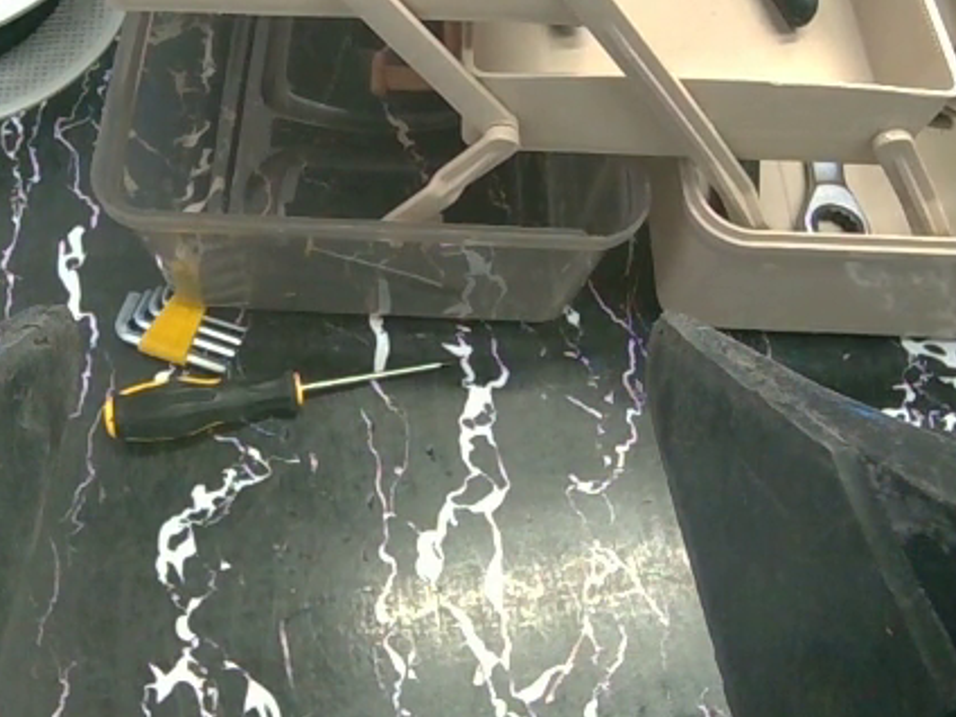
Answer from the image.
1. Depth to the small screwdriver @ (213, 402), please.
42.1 cm
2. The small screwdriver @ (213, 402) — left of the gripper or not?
Yes
